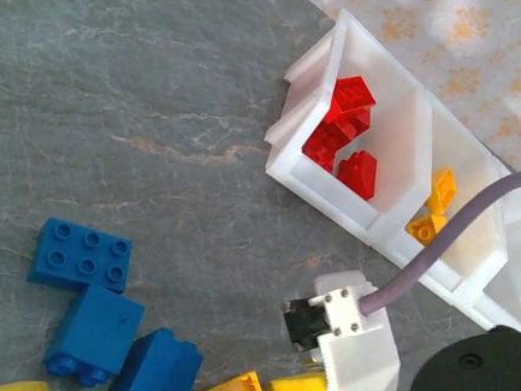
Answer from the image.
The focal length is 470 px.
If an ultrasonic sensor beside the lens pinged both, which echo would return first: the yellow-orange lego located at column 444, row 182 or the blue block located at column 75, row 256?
the blue block

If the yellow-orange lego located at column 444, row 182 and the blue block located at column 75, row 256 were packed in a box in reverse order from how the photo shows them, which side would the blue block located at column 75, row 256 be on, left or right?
right

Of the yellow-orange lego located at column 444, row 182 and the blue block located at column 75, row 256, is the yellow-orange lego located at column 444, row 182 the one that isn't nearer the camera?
yes

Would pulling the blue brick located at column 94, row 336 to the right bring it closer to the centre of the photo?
yes

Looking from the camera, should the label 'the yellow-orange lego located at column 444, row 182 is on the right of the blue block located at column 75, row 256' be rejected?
no

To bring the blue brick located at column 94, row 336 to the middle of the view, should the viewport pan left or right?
left

